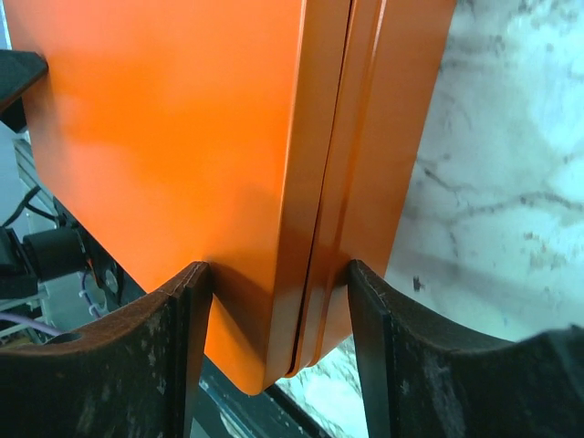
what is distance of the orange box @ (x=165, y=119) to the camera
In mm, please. 145 mm
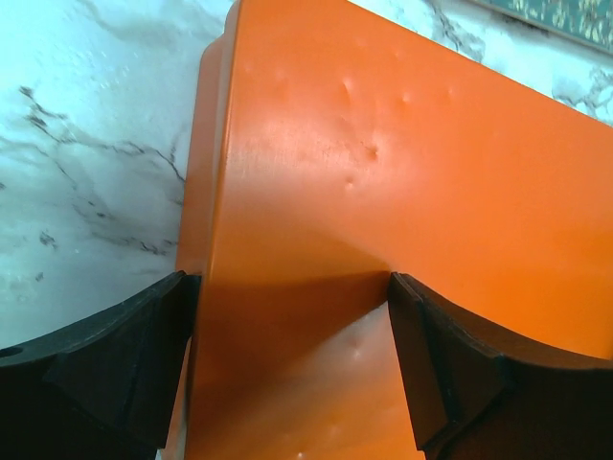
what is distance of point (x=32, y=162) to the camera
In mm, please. 136 mm
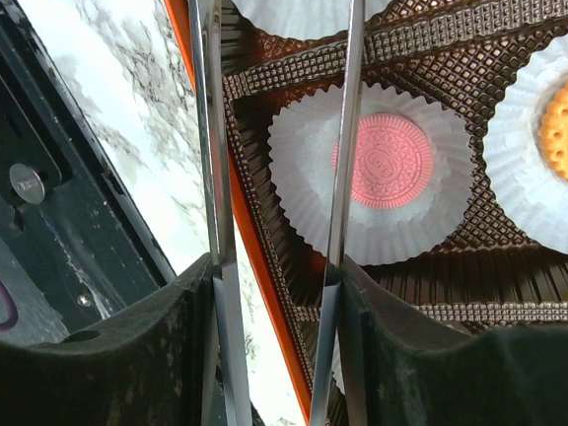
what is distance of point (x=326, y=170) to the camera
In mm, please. 185 mm
